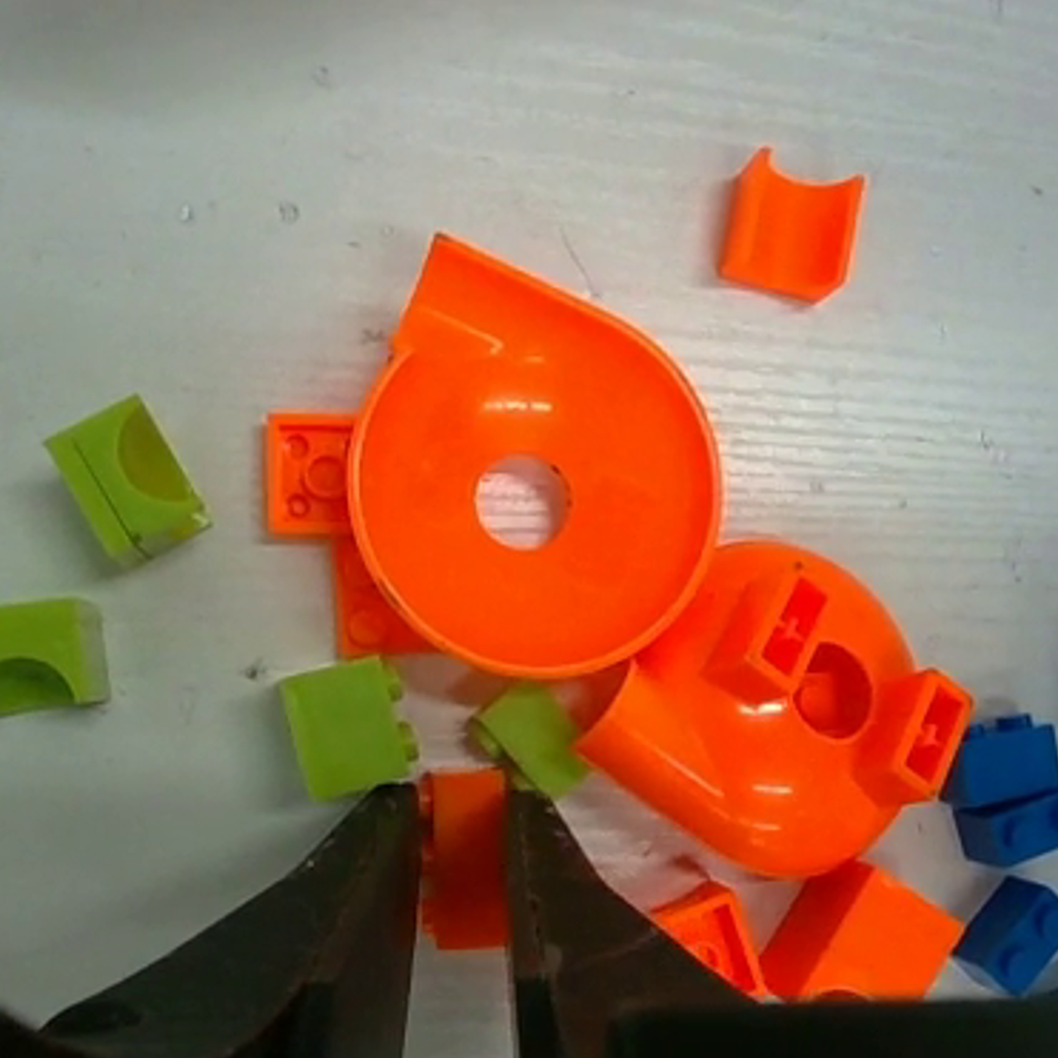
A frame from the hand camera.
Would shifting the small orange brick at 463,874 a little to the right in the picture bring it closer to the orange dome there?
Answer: yes
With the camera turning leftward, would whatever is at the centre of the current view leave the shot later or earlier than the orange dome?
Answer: later
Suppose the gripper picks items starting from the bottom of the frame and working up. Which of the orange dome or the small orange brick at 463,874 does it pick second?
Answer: the orange dome
